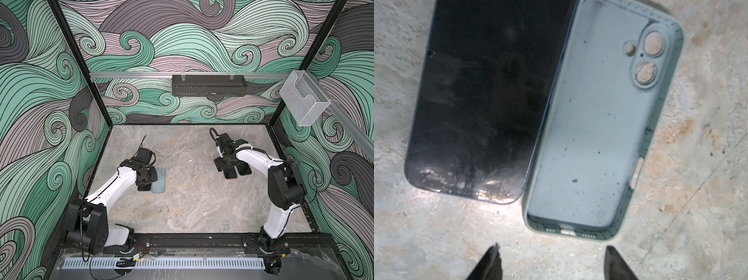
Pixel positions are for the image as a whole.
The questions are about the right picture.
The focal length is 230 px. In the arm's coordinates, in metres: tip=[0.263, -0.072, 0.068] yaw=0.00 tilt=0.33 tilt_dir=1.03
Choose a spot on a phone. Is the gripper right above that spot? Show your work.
Phone: at (498, 71)
Where the gripper would land: (531, 190)
Gap right in the image ≈ -0.019 m
Gap up in the image ≈ 0.074 m
Image right, in the arm's axes = (cos(yaw), sin(yaw)) = (cos(0.00), sin(0.00)) = (1.000, 0.000)
Image up, in the arm's axes = (-sin(yaw), cos(yaw)) = (0.000, 1.000)
Move = gap right · image right + gap up · image up = -0.019 · (1.000, 0.000) + 0.074 · (0.000, 1.000) = (-0.019, 0.074) m
Target = tip + move = (0.263, -0.072) + (-0.019, 0.074) = (0.244, 0.002) m
Length of the move = √((-0.019)² + 0.074²) = 0.076 m
Lined up (within 0.02 m)? 0.076 ≥ 0.02, so no
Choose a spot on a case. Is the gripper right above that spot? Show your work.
Case: at (595, 130)
Where the gripper would land: (531, 190)
Gap right in the image ≈ 0.045 m
Gap up in the image ≈ 0.037 m
Image right, in the arm's axes = (cos(yaw), sin(yaw)) = (cos(0.00), sin(0.00)) = (1.000, 0.000)
Image up, in the arm's axes = (-sin(yaw), cos(yaw)) = (0.000, 1.000)
Move = gap right · image right + gap up · image up = 0.045 · (1.000, 0.000) + 0.037 · (0.000, 1.000) = (0.045, 0.037) m
Target = tip + move = (0.263, -0.072) + (0.045, 0.037) = (0.308, -0.035) m
Length of the move = √(0.045² + 0.037²) = 0.058 m
Lined up (within 0.02 m)? 0.058 ≥ 0.02, so no
